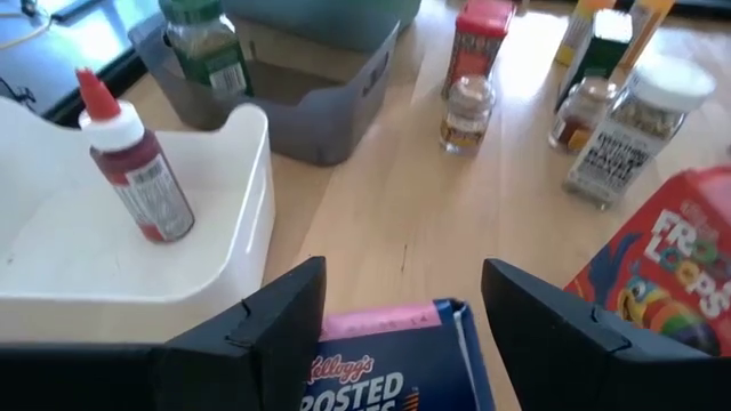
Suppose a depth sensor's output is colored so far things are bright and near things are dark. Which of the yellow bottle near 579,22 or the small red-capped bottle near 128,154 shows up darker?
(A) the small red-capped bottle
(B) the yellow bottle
A
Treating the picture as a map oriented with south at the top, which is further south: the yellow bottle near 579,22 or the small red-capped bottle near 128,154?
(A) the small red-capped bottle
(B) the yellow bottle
B
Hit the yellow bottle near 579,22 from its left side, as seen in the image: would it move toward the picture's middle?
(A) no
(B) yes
A
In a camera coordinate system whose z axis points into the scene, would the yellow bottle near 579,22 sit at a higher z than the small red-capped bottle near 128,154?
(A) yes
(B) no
A
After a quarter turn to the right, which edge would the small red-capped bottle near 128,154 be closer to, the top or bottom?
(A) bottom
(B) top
B
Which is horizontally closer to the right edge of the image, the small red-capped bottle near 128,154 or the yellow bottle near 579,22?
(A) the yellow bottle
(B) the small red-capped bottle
A
